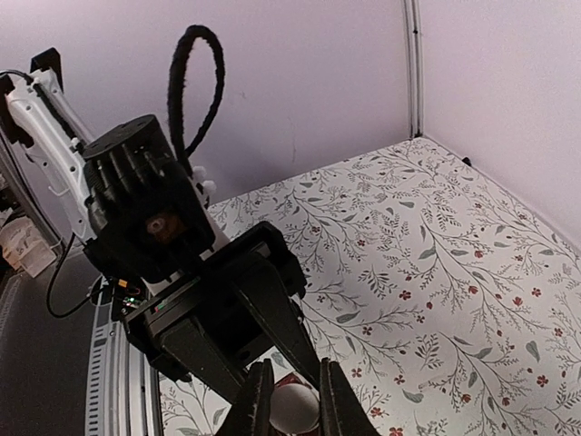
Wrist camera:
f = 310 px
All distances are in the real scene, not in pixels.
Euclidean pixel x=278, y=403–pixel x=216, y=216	0.610 metres
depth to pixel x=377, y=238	0.516 metres
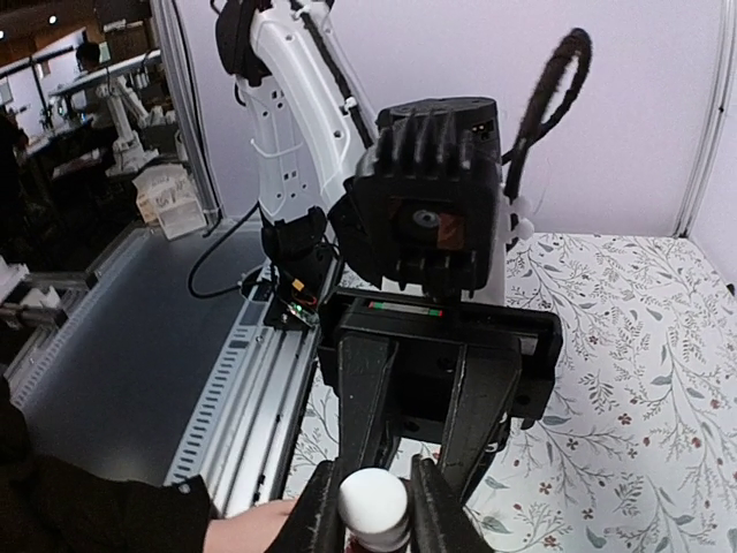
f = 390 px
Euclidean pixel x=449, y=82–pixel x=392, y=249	0.587 metres
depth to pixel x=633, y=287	0.540 metres
